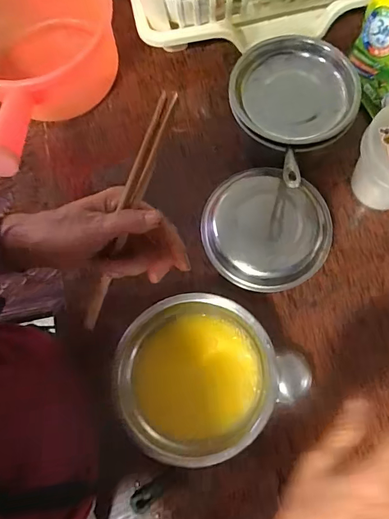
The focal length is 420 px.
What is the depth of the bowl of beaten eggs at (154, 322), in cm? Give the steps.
Edges: (194, 292), (194, 468)
True size ≈ 20.0 cm
Size in pixels = 468 − 292 = 176 px
Distance from the camera = focal length × true size / size in pixels = 420 × 20.0 / 176 = 47.7 cm
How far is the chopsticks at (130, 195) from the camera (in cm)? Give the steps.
Edges: (171, 91), (84, 326)
True size ≈ 19.8 cm
Size in pixels = √((171 − 84)² + (326 − 91)²) = 251 px
Distance from the camera = focal length × true size / size in pixels = 420 × 19.8 / 251 = 33.1 cm
